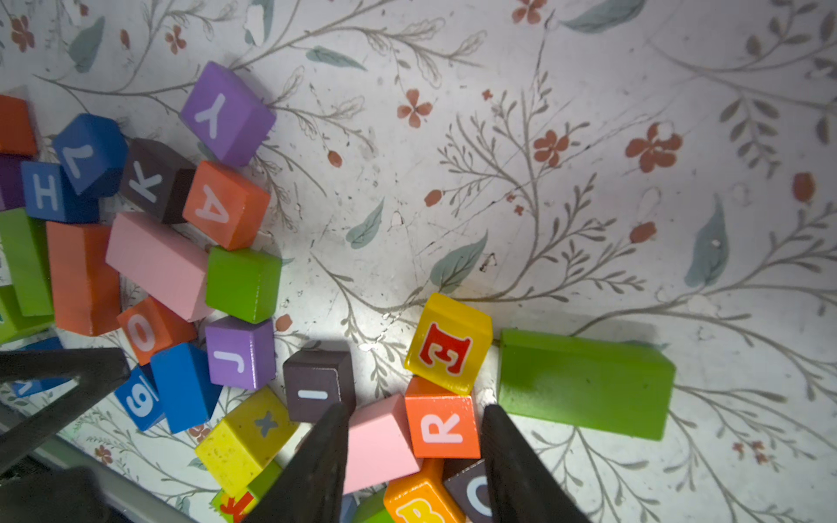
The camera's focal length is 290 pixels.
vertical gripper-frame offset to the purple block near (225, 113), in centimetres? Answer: up 8.3 centimetres
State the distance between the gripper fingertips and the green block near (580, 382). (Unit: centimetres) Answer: ~6.5 centimetres
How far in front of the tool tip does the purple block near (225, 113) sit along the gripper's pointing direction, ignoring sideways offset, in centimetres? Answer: ~8.0 centimetres
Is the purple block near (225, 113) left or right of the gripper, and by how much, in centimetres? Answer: left 8.6 centimetres
